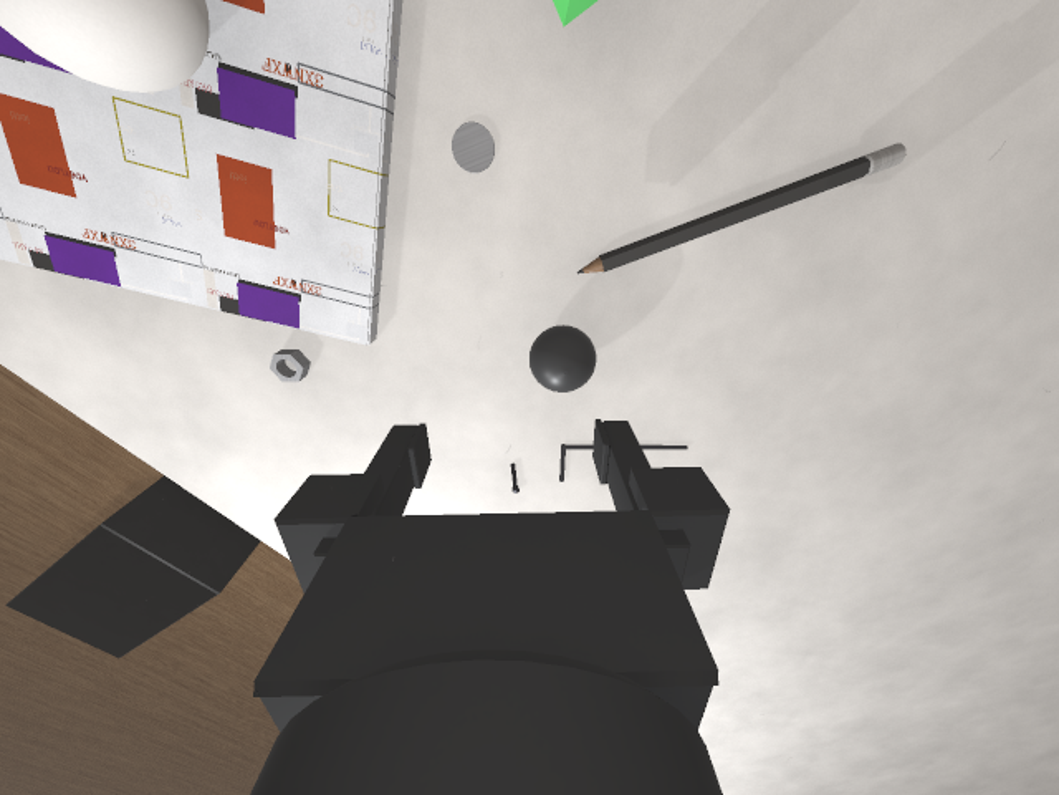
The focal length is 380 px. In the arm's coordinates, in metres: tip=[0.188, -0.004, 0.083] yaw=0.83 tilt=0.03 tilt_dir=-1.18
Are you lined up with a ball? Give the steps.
Ball: pixel (563, 358)
Going straight down, the gripper lands at: (516, 372)
Gap right in the image ~ 0.024 m
Gap up in the image ~ 0.022 m
Image right, in the arm's axes = (cos(yaw), sin(yaw)) = (cos(0.83), sin(0.83)) = (0.675, 0.738)
Image up, in the arm's axes = (-sin(yaw), cos(yaw)) = (-0.738, 0.675)
Move = gap right * image right + gap up * image up = 0.024 * (0.675, 0.738) + 0.022 * (-0.738, 0.675) = (0.000, 0.033) m
Goal = tip + move = (0.188, -0.004) + (0.000, 0.033) = (0.188, 0.029) m
Length of the move = sqrt(0.000**2 + 0.033**2) = 0.033 m
Lined up (within 0.02 m)? 0.033 >= 0.02, so no
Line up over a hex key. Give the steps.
Hex key: pixel (565, 448)
Going straight down, the gripper lands at: (516, 372)
Gap right in the image ~ 0.029 m
Gap up in the image ~ -0.051 m
Image right, in the arm's axes = (cos(yaw), sin(yaw)) = (cos(0.83), sin(0.83)) = (0.675, 0.738)
Image up, in the arm's axes = (-sin(yaw), cos(yaw)) = (-0.738, 0.675)
Move = gap right * image right + gap up * image up = 0.029 * (0.675, 0.738) + (-0.051) * (-0.738, 0.675) = (0.057, -0.013) m
Goal = tip + move = (0.188, -0.004) + (0.057, -0.013) = (0.245, -0.017) m
Length of the move = sqrt(0.057**2 + (-0.013)**2) = 0.058 m
Lined up before moving (within 0.02 m)? 0.058 >= 0.02, so no
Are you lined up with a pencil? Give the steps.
Pencil: pixel (750, 207)
Going straight down, the gripper lands at: (516, 372)
Gap right in the image ~ 0.108 m
Gap up in the image ~ 0.082 m
Image right, in the arm's axes = (cos(yaw), sin(yaw)) = (cos(0.83), sin(0.83)) = (0.675, 0.738)
Image up, in the arm's axes = (-sin(yaw), cos(yaw)) = (-0.738, 0.675)
Move = gap right * image right + gap up * image up = 0.108 * (0.675, 0.738) + 0.082 * (-0.738, 0.675) = (0.012, 0.135) m
Goal = tip + move = (0.188, -0.004) + (0.012, 0.135) = (0.200, 0.131) m
Length of the move = sqrt(0.012**2 + 0.135**2) = 0.136 m
Lined up (within 0.02 m)? 0.136 >= 0.02, so no
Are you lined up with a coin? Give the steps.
Coin: pixel (474, 148)
Going straight down, the gripper lands at: (516, 372)
Gap right in the image ~ -0.015 m
Gap up in the image ~ 0.107 m
Image right, in the arm's axes = (cos(yaw), sin(yaw)) = (cos(0.83), sin(0.83)) = (0.675, 0.738)
Image up, in the arm's axes = (-sin(yaw), cos(yaw)) = (-0.738, 0.675)
Move = gap right * image right + gap up * image up = -0.015 * (0.675, 0.738) + 0.107 * (-0.738, 0.675) = (-0.089, 0.061) m
Goal = tip + move = (0.188, -0.004) + (-0.089, 0.061) = (0.099, 0.057) m
Length of the move = sqrt((-0.089)**2 + 0.061**2) = 0.108 m
Lined up (within 0.02 m)? 0.108 >= 0.02, so no
